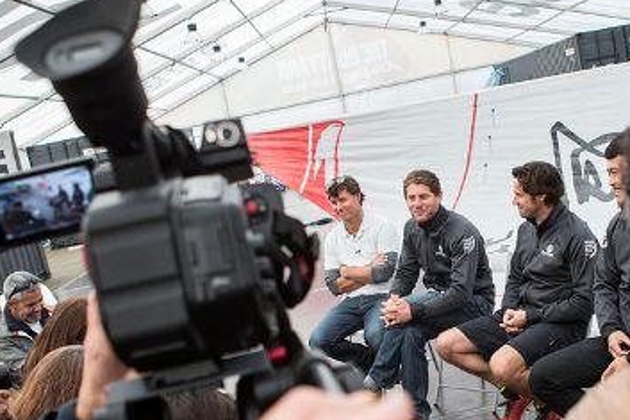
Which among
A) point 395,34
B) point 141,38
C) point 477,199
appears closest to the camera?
point 477,199

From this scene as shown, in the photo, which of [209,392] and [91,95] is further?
[209,392]

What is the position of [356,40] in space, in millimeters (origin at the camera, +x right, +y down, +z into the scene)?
(1545, -6048, 24586)

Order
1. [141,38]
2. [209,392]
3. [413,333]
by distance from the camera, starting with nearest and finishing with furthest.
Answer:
[209,392], [413,333], [141,38]

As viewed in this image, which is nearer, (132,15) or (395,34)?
(132,15)

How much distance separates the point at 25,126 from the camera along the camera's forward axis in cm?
1661

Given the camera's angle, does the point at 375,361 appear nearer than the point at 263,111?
Yes

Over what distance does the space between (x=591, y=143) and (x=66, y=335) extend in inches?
145

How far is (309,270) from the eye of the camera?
3.55 ft

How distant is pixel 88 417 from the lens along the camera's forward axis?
1.20m

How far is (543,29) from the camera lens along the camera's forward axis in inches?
771

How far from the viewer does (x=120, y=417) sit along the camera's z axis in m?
0.86

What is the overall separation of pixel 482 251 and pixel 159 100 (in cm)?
2011

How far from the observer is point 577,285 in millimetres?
3463

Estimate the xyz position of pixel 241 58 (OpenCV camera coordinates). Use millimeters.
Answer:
(-2323, -4988, 23243)

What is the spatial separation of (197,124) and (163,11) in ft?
39.8

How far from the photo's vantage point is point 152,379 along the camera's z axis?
33.8 inches

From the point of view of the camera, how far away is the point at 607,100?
4599 mm

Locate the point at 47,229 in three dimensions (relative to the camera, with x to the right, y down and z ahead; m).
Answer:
(-0.47, 0.04, 1.28)

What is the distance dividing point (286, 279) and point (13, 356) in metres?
3.85

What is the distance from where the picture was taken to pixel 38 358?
2.64 metres

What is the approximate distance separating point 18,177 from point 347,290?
3.58 m

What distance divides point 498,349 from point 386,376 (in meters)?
0.80
